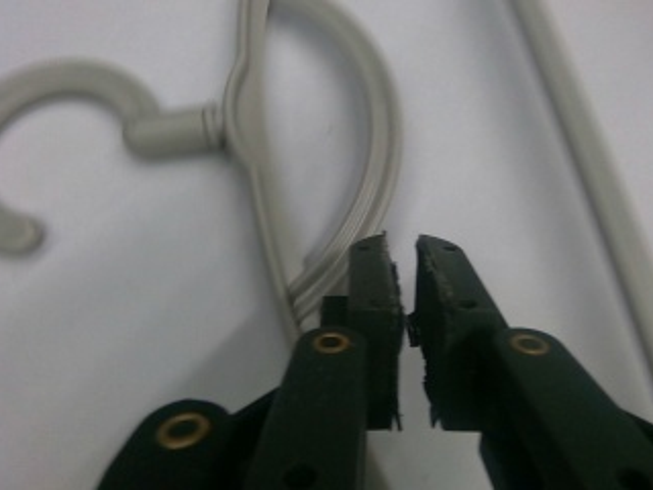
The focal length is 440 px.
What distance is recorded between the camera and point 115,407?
0.122 metres

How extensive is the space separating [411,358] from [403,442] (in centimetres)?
2.5

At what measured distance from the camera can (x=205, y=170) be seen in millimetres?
146

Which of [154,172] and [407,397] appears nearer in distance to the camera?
[407,397]

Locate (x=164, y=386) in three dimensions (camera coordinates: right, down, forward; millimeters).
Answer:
(-43, 38, 123)

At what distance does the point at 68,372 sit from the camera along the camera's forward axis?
0.412 ft

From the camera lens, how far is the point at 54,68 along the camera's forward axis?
16.2cm

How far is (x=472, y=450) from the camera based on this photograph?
0.115 m

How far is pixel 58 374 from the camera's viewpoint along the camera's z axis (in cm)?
12.6

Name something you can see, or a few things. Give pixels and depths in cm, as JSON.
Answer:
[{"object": "straight bar", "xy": [605, 205], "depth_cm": 13.9}]

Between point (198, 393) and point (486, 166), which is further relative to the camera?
point (486, 166)

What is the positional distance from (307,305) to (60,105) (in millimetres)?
110

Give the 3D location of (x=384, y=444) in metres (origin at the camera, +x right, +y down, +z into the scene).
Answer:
(0.016, 0.053, 0.116)

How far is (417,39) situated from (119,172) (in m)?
0.115

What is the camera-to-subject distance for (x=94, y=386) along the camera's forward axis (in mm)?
124

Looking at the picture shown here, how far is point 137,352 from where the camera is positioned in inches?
4.99

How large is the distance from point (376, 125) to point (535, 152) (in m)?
0.056
